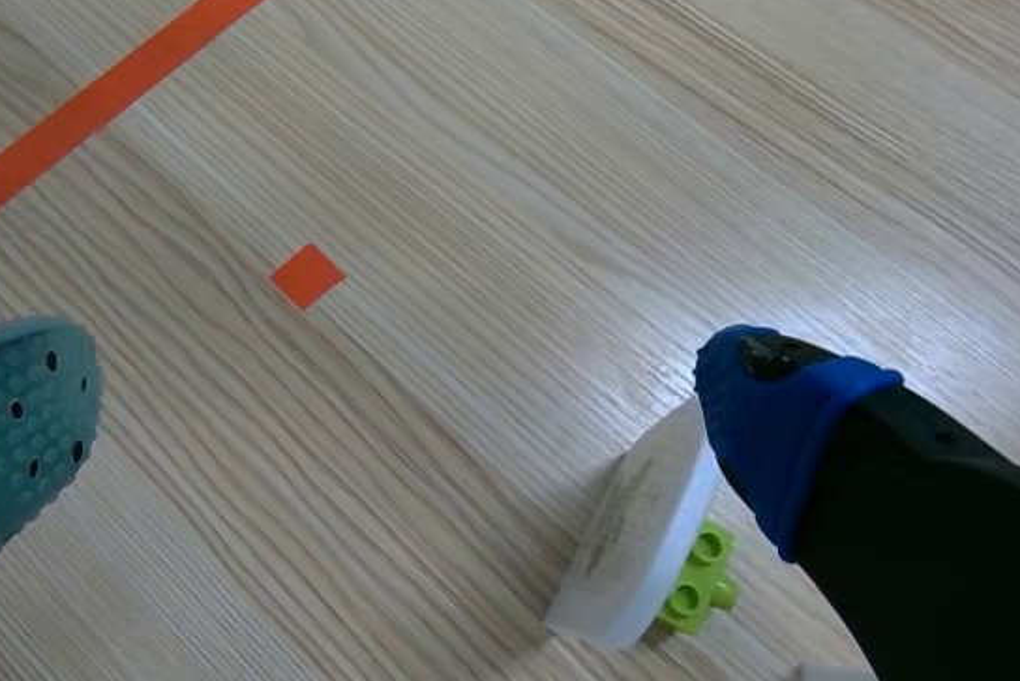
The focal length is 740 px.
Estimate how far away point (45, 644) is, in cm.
22.3
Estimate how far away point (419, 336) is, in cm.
25.7
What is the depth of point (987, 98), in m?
0.291
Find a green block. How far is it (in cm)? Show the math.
Location: (704, 588)
Opposite edges: (684, 633), (734, 535)
Size in the image = sqrt((734 - 684)^2 + (633 - 535)^2) = 110 px
Actual size ≈ 3.2 cm
Depth = focal length * actual size / size in the image = 740 * 3.2 / 110 = 21.5 cm
